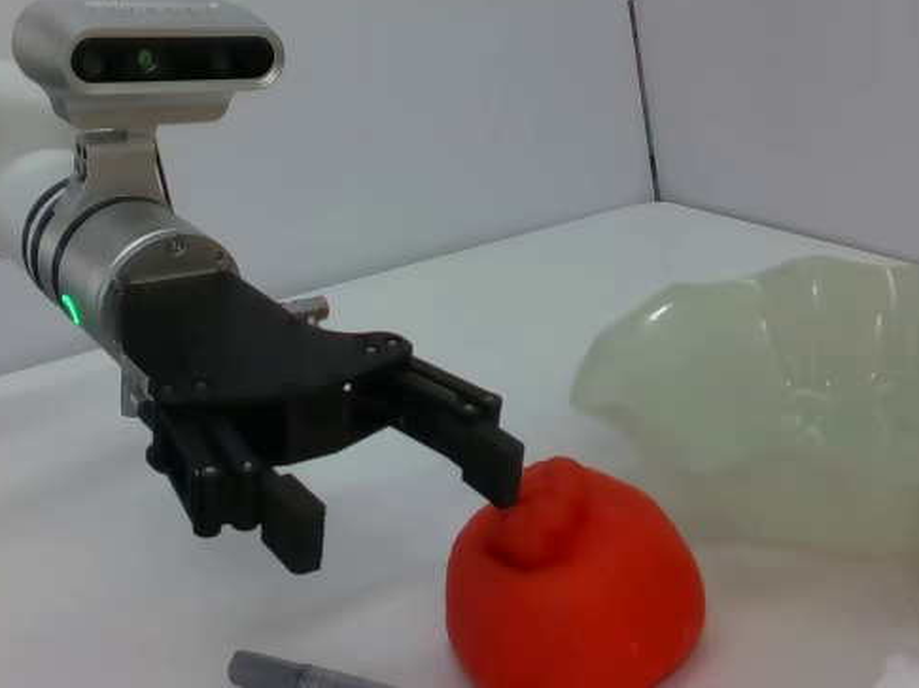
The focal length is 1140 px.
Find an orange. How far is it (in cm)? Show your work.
Position in the image: (579, 594)
Opposite edges: (447, 572), (700, 572)
Size in the image = 700 − 447 = 253 px
Physical size ≈ 8.2 cm
Depth = focal length × physical size / size in the image = 1140 × 8.2 / 253 = 36.9 cm
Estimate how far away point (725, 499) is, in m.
0.416
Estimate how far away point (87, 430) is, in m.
0.698
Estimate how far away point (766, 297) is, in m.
0.553
